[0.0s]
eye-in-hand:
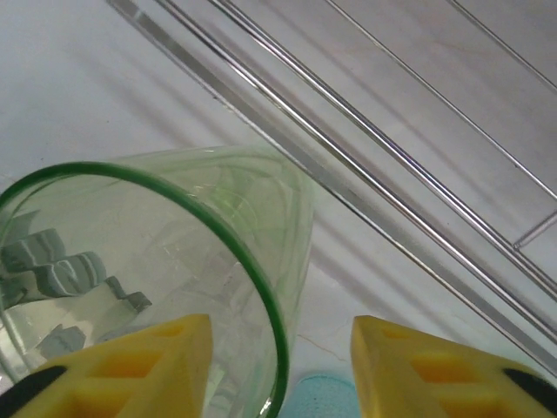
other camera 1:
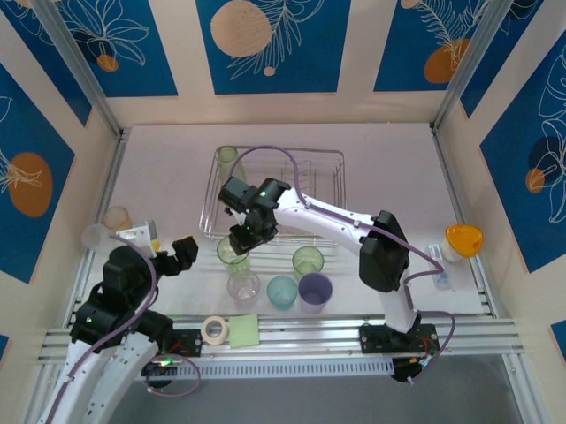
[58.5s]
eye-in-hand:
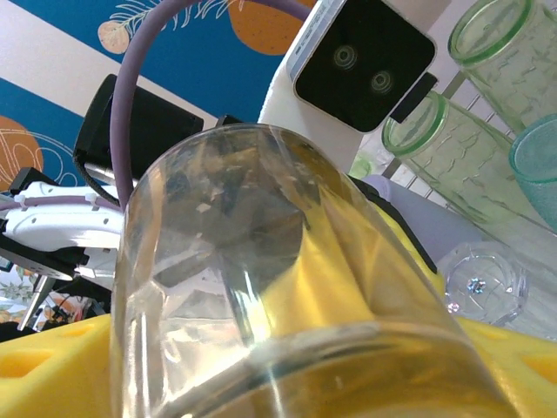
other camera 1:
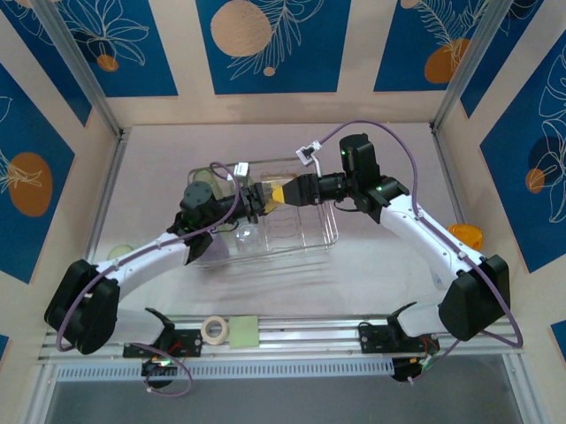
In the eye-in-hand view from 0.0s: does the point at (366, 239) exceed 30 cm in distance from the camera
no

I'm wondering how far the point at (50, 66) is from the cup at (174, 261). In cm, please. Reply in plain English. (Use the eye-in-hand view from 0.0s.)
The actual distance between the cup at (174, 261) and the point at (50, 66) is close to 16.4 cm.

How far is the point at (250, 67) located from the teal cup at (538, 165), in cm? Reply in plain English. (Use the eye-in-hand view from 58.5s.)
Straight-line distance, the point at (250, 67) to the teal cup at (538, 165): 52.0 cm.

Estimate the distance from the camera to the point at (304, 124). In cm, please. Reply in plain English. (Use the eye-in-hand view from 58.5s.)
From the lens, the point at (304, 124) is about 13.8 cm away.

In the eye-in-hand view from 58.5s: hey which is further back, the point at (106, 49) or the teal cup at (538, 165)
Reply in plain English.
Comparing how far the point at (106, 49) and the teal cup at (538, 165) are from the camera, the farther is the point at (106, 49).

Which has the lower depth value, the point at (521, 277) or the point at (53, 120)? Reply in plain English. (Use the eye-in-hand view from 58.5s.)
For the point at (521, 277) versus the point at (53, 120), closer to the camera is the point at (521, 277).

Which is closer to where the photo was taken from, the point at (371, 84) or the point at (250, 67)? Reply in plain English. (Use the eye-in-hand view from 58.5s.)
Looking at the point at (371, 84) and the point at (250, 67), what sits nearer the lens is the point at (371, 84).

